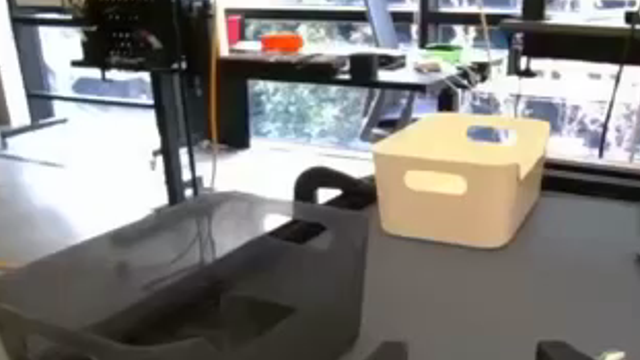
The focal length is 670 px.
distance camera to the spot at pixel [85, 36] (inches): 105.1
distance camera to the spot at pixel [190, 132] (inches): 113.9
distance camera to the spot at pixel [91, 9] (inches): 102.8
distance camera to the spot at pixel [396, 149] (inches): 25.4
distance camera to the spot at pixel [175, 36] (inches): 97.0
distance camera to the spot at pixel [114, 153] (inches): 164.7
